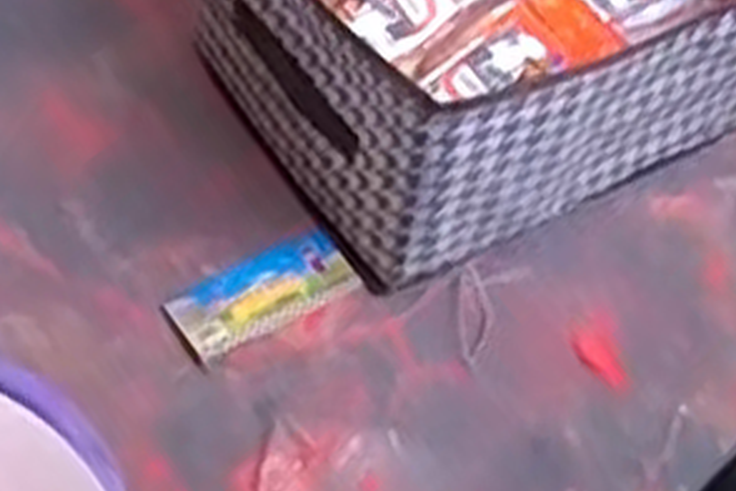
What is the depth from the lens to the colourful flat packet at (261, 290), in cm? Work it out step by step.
Edge pixels: (177, 335), (343, 254)
Real size parallel to the image plane ≈ 12.2 cm
Size in the image = √((343 − 177)² + (335 − 254)²) = 185 px
Focal length ≈ 1480 px
Distance from the camera = focal length × real size / size in the image = 1480 × 12.2 / 185 = 97.6 cm
